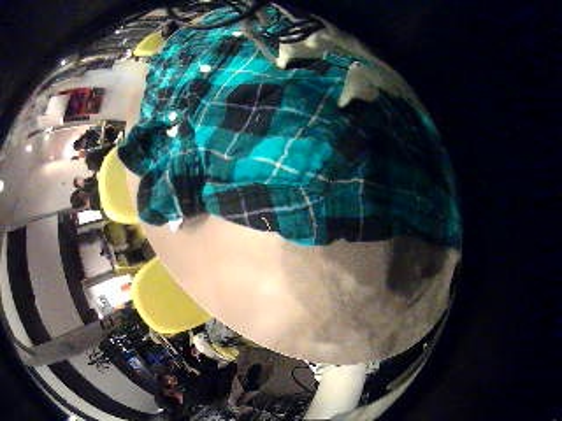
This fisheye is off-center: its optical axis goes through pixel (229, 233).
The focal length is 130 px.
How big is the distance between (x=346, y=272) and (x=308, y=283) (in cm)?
3.1

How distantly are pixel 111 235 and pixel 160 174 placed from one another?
8.648 ft

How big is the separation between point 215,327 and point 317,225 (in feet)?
4.339

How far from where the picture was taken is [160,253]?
246 millimetres

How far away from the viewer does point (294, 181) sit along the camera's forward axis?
2.71 inches

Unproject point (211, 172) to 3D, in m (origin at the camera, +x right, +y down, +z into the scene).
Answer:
(-0.013, -0.047, 0.095)

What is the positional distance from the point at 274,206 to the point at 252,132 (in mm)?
52

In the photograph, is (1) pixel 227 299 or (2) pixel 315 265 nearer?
(2) pixel 315 265

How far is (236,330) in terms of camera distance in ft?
0.529

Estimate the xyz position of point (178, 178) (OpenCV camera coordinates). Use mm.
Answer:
(-41, -46, 99)

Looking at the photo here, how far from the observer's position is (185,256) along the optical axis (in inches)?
7.34

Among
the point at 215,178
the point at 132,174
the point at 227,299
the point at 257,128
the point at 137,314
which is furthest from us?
the point at 137,314

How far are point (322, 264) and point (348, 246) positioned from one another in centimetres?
2.2

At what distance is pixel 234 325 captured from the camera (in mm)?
160

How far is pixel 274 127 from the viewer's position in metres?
0.063

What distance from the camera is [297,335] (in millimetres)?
104

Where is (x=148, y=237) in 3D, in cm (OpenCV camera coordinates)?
(-18.4, 1.0, 27.3)

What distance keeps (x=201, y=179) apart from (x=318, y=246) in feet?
0.344

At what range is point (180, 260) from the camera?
200 mm

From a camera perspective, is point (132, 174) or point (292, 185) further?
point (132, 174)

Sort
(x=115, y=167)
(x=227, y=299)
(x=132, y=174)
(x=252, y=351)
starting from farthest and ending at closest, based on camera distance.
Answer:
(x=252, y=351) > (x=115, y=167) > (x=132, y=174) > (x=227, y=299)

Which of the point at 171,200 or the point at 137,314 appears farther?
the point at 137,314

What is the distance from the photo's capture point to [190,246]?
170 mm
